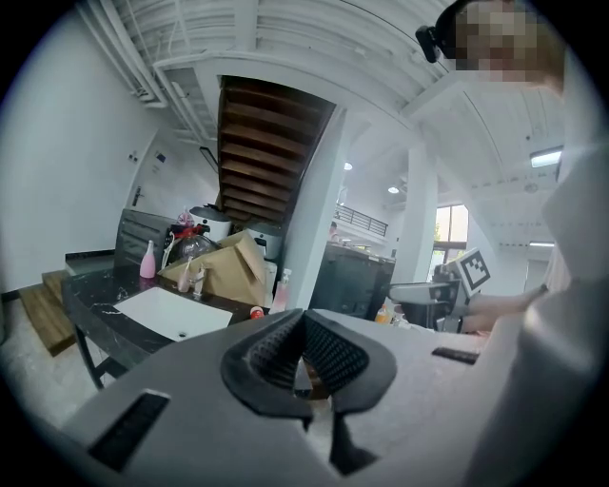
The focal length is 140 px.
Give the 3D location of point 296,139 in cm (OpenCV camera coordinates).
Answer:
(-10.5, -131.6, 163.5)

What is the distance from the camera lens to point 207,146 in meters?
2.257

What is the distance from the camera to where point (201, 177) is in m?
3.124

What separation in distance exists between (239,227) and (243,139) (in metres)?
1.567

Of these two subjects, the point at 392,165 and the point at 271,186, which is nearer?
the point at 392,165

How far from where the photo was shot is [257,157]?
178.8 centimetres

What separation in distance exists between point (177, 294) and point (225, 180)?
213.4cm

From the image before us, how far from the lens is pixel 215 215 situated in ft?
4.998

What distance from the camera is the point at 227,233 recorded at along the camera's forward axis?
1768 mm

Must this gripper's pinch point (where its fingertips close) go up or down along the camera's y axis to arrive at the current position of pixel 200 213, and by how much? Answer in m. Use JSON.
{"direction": "up", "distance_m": 0.365}

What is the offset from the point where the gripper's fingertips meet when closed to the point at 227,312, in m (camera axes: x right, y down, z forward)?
(-0.373, 0.292, 0.485)

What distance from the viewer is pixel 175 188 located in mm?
2365

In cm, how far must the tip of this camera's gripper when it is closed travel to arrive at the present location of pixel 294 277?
125.8

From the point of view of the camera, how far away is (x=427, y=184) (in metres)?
1.071

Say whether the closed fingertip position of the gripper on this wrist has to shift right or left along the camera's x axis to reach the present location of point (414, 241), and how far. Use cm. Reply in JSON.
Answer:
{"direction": "right", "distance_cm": 98.1}

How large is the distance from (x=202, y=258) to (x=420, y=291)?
2.880 ft

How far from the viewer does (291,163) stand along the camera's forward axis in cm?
189.9

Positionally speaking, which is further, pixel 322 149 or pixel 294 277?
pixel 322 149

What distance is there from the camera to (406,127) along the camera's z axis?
1064 mm

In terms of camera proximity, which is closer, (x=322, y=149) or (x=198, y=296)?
(x=198, y=296)

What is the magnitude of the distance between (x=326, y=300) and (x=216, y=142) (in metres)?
3.195

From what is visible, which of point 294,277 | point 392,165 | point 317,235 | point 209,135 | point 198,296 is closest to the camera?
point 198,296

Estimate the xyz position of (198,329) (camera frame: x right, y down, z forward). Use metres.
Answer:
(-0.436, 0.368, 0.453)

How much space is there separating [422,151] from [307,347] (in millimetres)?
1924

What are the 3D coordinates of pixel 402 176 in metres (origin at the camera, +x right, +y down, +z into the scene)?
(1.382, -0.908, 1.703)

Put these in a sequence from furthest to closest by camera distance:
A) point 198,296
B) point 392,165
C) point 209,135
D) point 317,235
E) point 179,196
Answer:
point 179,196 > point 209,135 > point 392,165 > point 317,235 > point 198,296

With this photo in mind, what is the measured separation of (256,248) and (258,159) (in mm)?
1431
